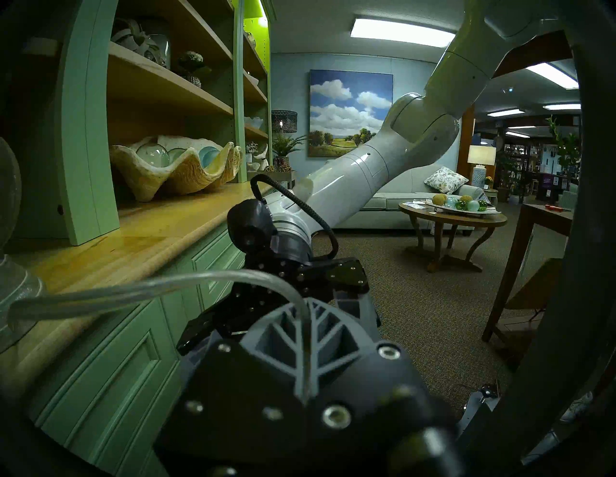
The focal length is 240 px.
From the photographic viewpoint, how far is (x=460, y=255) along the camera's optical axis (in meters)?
2.195

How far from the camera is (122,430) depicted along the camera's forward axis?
7.85 inches

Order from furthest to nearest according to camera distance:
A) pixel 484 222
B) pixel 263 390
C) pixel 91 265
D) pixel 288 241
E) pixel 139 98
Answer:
pixel 484 222
pixel 139 98
pixel 91 265
pixel 288 241
pixel 263 390

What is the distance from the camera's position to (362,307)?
135 mm

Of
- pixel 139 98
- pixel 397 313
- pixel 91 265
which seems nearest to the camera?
pixel 91 265

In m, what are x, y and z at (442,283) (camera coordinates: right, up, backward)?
(1.054, -0.342, -1.743)

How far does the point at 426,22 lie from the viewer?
1964mm

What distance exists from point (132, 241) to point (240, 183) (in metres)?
0.870

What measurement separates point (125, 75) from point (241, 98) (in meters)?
0.712

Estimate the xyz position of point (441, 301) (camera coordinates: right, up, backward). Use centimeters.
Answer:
(91.0, -42.0, -151.7)

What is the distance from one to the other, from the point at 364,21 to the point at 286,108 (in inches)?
56.63

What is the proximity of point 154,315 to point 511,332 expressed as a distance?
1527 millimetres

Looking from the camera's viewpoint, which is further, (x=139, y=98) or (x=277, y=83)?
(x=277, y=83)

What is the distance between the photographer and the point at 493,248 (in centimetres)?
244.5

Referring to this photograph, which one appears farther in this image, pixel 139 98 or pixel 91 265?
pixel 139 98

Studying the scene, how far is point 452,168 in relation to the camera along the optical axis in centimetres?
348.8

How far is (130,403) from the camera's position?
227 millimetres

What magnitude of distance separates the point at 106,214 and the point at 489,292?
2.162m

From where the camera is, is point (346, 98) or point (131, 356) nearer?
point (131, 356)

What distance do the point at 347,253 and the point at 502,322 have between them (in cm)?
139.4

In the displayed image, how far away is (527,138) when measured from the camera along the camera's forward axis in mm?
4135

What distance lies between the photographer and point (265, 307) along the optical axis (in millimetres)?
187

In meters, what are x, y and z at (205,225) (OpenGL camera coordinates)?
(-0.187, 0.026, -0.419)
